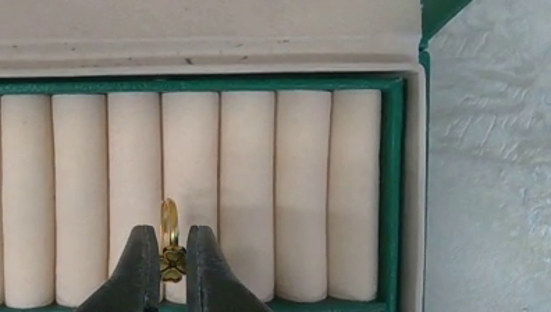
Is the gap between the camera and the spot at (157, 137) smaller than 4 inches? no
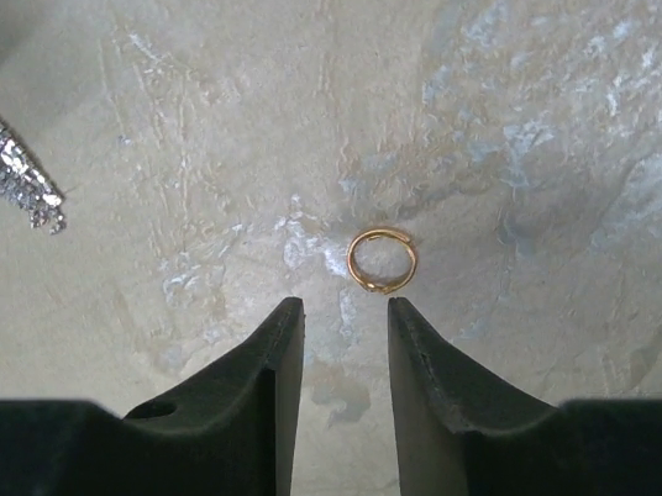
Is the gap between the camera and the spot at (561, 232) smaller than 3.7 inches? no
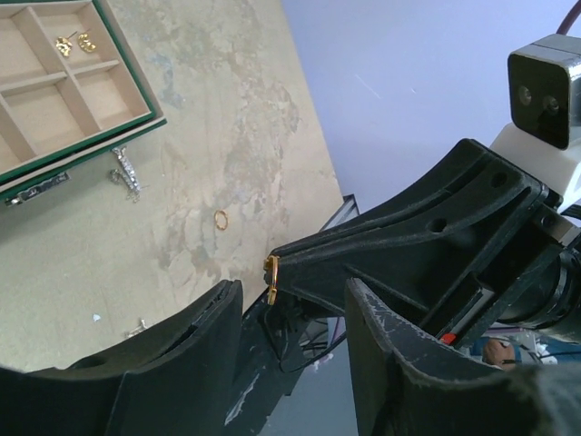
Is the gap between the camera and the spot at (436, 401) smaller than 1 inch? no
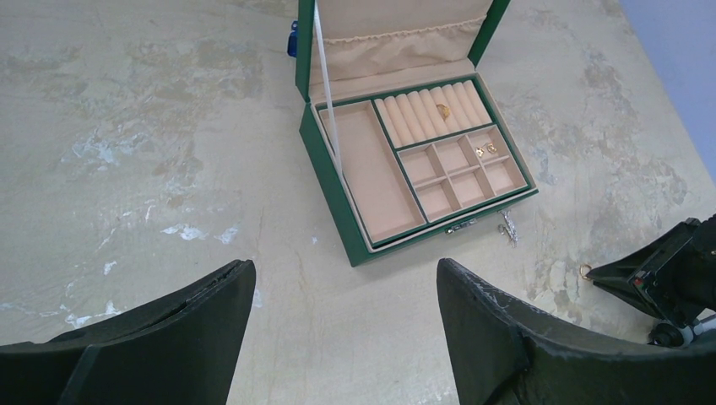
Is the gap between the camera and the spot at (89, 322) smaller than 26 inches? yes
